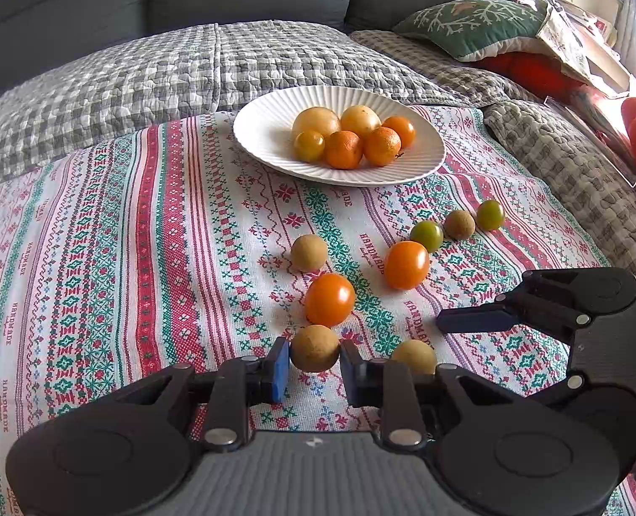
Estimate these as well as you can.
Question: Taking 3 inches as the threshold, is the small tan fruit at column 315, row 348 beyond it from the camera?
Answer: Yes

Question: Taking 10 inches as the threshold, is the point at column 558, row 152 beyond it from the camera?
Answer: Yes

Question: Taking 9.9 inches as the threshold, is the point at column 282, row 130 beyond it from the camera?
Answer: Yes

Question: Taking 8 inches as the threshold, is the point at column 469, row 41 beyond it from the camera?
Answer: Yes

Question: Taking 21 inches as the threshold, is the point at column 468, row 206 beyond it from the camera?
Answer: No

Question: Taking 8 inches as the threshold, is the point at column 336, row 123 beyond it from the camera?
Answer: Yes

